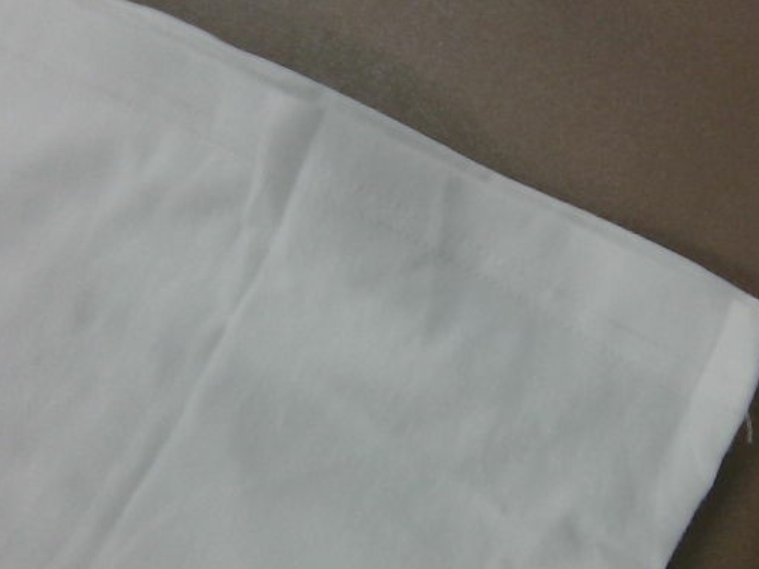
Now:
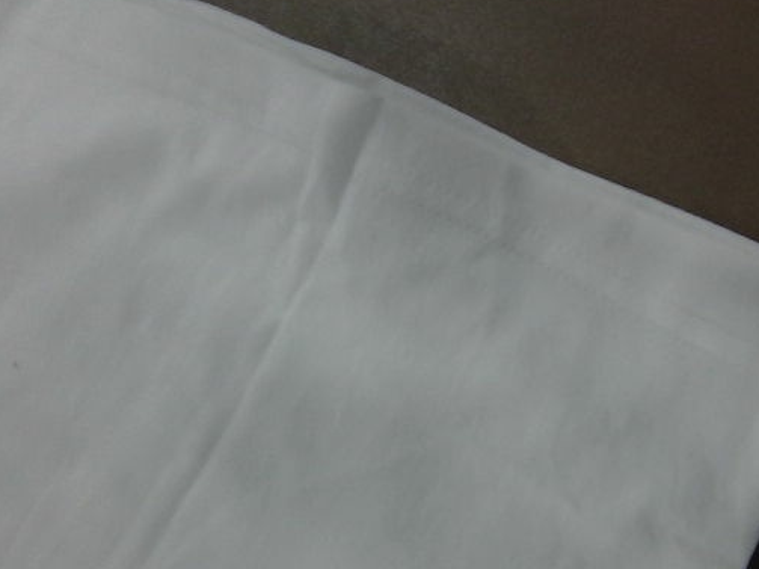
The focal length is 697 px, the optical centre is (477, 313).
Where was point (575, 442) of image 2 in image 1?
[505, 449]
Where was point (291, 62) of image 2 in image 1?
[240, 71]
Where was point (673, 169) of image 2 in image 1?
[606, 184]
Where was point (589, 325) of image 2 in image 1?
[521, 335]
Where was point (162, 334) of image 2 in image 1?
[113, 336]
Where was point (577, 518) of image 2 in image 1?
[505, 522]
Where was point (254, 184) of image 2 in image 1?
[202, 191]
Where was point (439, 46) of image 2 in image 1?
[385, 57]
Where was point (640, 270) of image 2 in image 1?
[571, 283]
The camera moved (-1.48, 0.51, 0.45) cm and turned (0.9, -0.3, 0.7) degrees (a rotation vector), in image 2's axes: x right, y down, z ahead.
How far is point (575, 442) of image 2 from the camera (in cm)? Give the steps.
Same point in image 1: (505, 449)
Lens distortion: small
Corrected for the turn = (505, 449) rotated by (-0.9, 0.3, -0.7) degrees = (510, 460)
Parallax in x = 510 − 575 = -65 px
Pixels from centre = 510 − 477 = 33 px
Depth = (focal length × move right − pixels from centre × move ahead) / parallax = (697 × (-1.48) − 33 × 0.45) / (-65) = (-1031.56 − 14.85) / (-65) = -1046.41 / (-65) = 16.1 cm
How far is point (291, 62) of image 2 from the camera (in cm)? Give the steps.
Same point in image 1: (240, 71)
Lens distortion: small
Corrected for the turn = (240, 71) rotated by (-0.9, 0.3, -0.7) degrees = (242, 86)
Parallax in x = 242 − 291 = -49 px
Pixels from centre = 242 − 477 = -235 px
Depth = (focal length × move right − pixels from centre × move ahead) / parallax = (697 × (-1.48) − (-235) × 0.45) / (-49) = (-1031.56 − (-105.75)) / (-49) = -925.81 / (-49) = 18.9 cm
